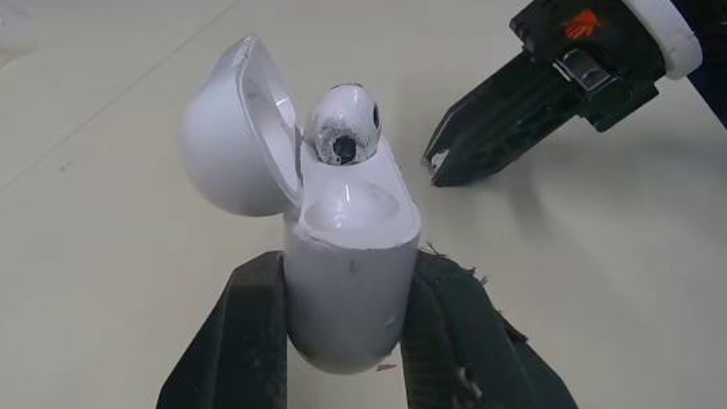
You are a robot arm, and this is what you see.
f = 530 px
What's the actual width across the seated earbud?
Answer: 1.2 cm
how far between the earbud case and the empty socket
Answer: 1.3 cm
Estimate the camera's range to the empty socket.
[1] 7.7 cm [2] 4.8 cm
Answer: [1] 7.7 cm
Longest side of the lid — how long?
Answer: 2.9 cm
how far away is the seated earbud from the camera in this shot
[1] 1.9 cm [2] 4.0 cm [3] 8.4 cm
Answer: [3] 8.4 cm
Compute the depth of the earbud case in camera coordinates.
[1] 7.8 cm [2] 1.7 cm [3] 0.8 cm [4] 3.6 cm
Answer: [1] 7.8 cm
